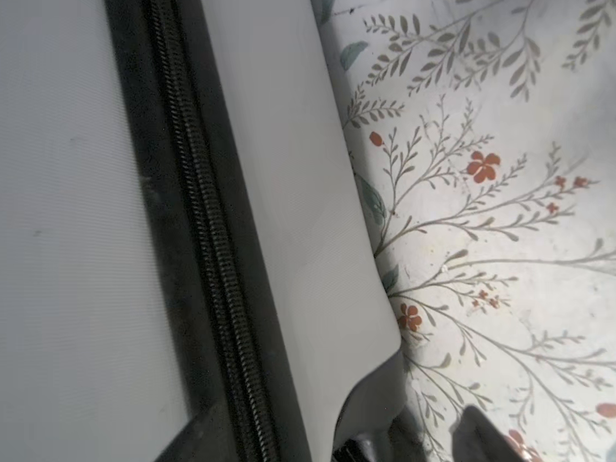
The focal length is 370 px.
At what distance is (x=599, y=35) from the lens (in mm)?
118

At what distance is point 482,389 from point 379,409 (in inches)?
2.07

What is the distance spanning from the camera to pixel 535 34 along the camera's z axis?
0.13 meters

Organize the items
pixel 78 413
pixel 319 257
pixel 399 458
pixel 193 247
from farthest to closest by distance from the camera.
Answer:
pixel 399 458
pixel 319 257
pixel 193 247
pixel 78 413

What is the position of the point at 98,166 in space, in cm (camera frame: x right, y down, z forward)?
(-6.6, -2.0, 12.4)

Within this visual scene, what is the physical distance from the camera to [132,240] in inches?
4.99

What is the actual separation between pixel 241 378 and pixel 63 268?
0.06 m

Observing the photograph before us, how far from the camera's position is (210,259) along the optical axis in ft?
0.45

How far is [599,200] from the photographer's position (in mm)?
127

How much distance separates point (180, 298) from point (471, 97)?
14.2 cm

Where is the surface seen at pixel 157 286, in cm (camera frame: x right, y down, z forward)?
(-4.9, 1.7, 12.9)

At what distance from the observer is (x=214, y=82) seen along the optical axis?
0.483ft

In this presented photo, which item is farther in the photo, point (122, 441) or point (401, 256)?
point (401, 256)

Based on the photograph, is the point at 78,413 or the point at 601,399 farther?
the point at 601,399

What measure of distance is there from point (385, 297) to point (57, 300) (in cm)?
14.2

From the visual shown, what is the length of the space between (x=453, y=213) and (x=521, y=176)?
0.04 meters

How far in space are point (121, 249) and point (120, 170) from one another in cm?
2.5

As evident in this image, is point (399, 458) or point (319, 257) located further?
point (399, 458)

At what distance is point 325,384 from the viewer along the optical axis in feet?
0.52

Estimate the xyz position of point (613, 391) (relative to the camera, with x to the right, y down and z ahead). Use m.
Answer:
(0.118, 0.058, 0.135)

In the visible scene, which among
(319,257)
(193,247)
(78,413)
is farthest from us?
(319,257)

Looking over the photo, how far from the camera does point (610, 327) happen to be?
131mm

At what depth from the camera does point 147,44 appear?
0.448 ft
